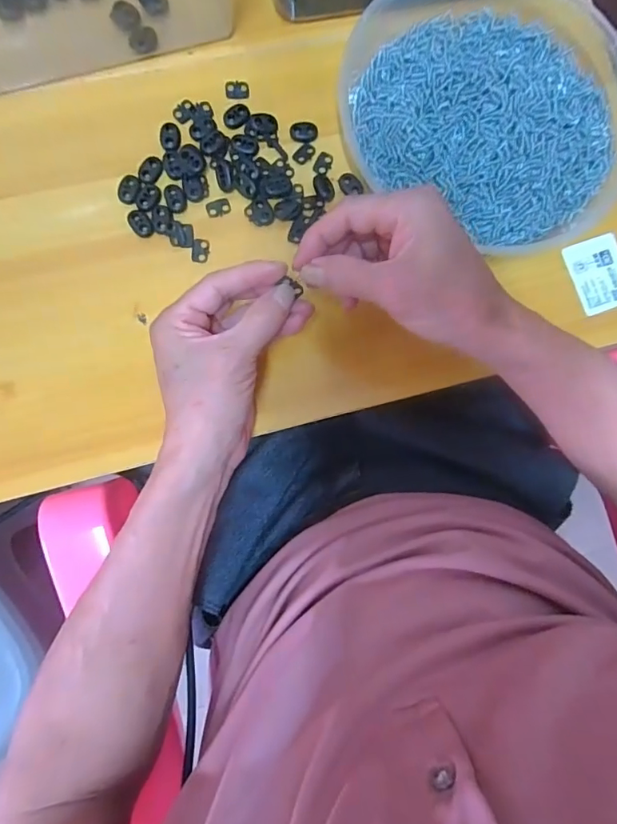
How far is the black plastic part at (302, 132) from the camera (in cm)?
37.3
